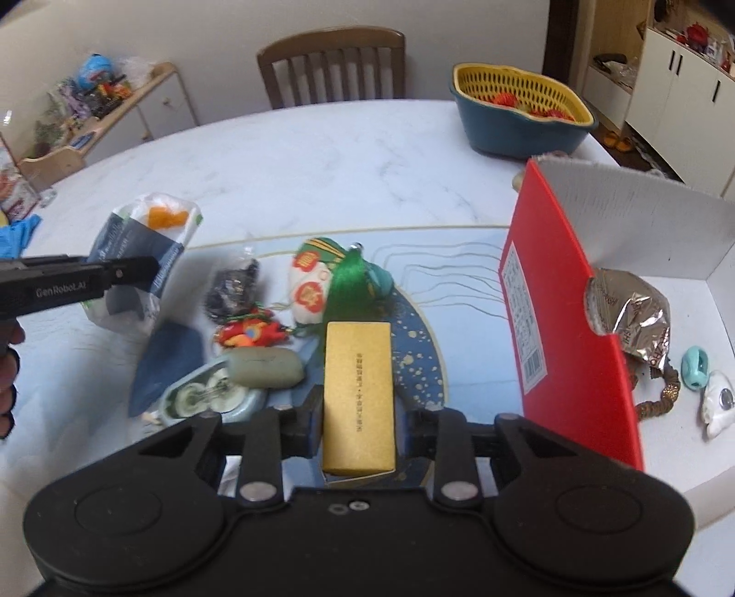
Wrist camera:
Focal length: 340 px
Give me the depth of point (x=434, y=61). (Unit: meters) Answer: approximately 0.91 meters
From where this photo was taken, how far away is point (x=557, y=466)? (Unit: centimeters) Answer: approximately 6 centimeters
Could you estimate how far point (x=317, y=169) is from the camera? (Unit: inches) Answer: approximately 14 inches
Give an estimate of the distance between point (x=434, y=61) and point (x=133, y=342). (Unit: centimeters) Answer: approximately 119 centimeters
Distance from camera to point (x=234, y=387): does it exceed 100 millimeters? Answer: yes
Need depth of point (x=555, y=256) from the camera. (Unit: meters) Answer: approximately 0.16 meters
